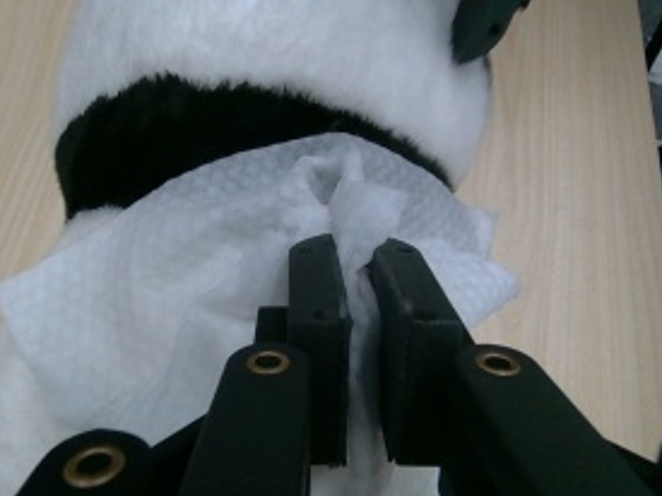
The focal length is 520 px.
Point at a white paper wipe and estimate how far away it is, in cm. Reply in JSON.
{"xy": [131, 311], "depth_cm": 10.3}
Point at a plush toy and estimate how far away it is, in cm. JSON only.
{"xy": [256, 63], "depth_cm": 12.4}
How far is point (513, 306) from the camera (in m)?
0.22
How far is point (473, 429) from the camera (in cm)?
6.4
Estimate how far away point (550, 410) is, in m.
0.06
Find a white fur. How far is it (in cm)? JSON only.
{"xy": [323, 25], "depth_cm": 12.6}
